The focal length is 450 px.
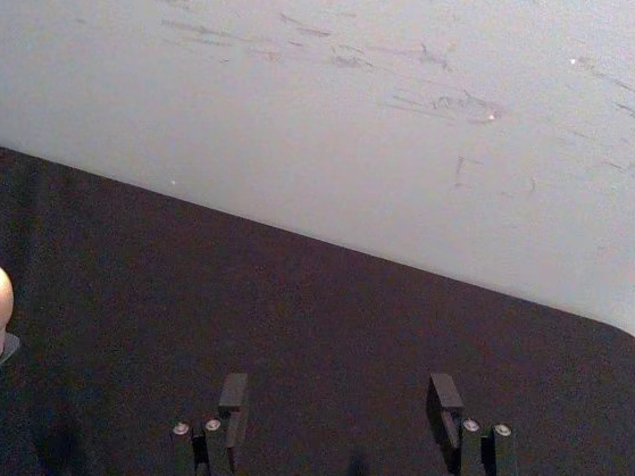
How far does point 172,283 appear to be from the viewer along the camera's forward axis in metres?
0.342

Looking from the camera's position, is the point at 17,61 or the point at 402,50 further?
the point at 17,61

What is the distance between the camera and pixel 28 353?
27.2cm

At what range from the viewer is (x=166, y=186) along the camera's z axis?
44.0 centimetres

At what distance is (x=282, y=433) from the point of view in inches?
10.39

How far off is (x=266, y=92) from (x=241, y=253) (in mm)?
136

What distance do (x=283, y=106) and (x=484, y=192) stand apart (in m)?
0.181

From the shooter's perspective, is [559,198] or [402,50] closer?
[402,50]

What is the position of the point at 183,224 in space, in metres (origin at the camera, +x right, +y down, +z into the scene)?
(-0.120, -0.012, 0.402)

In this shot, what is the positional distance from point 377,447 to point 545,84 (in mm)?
273

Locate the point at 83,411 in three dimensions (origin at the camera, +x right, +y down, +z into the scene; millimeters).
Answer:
(-133, 99, 250)

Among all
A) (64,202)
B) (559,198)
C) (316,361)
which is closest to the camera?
(316,361)

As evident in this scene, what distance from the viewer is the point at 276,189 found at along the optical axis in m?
0.414

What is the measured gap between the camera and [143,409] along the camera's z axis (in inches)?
10.17

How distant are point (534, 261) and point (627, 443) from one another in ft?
0.505

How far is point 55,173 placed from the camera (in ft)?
1.398

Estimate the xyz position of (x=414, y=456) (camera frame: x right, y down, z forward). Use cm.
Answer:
(5.9, 13.4, 27.0)

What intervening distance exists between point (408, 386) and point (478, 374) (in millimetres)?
61

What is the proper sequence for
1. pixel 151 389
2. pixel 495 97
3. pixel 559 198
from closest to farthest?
pixel 151 389, pixel 495 97, pixel 559 198

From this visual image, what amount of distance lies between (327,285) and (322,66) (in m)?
0.174

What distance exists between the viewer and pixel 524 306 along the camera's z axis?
404 mm

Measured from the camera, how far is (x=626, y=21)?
11.37 inches

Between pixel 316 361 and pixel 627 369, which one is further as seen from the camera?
pixel 627 369
